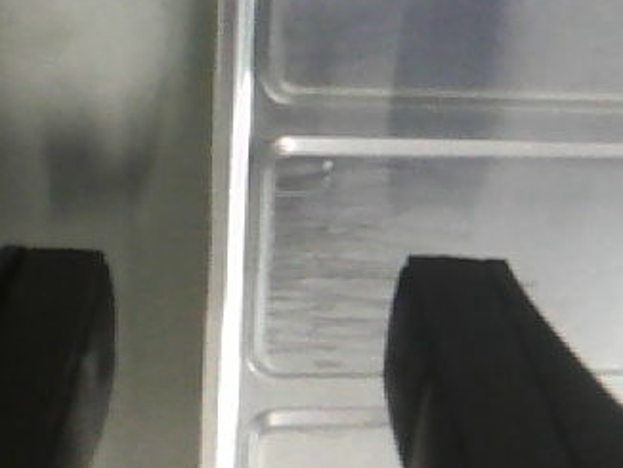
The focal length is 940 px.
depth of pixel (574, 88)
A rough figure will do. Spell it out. One hundred fifty millimetres.
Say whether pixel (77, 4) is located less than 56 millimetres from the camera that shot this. No.
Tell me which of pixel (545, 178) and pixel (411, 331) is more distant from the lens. Pixel (545, 178).
